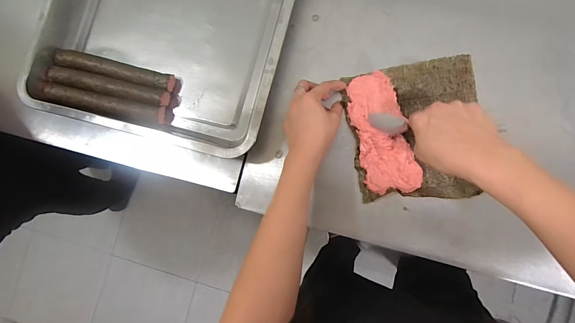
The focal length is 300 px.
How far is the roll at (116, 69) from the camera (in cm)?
49.0
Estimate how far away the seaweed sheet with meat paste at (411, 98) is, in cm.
43.8
